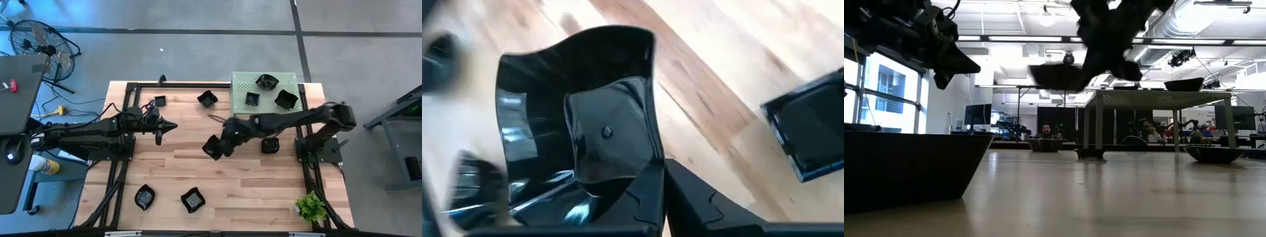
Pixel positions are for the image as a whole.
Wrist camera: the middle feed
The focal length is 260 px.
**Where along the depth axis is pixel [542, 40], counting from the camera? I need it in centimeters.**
I'd estimate 32.4 centimeters.

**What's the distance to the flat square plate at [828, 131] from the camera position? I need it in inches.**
Estimated at 7.0 inches.

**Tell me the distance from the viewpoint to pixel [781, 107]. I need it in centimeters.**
It's roughly 19.4 centimeters from the lens.

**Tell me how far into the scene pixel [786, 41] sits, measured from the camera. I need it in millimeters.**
That's 206 millimeters.

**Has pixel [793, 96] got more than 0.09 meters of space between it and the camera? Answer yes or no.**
yes

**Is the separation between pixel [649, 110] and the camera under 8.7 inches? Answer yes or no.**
yes

